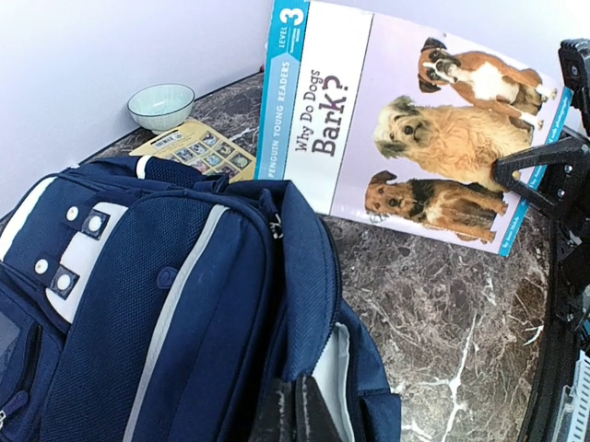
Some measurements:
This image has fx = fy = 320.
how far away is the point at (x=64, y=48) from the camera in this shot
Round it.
0.33 m
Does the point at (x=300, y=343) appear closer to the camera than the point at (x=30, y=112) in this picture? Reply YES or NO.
YES
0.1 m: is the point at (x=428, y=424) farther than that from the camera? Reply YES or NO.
YES
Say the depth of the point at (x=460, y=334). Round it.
0.31 m
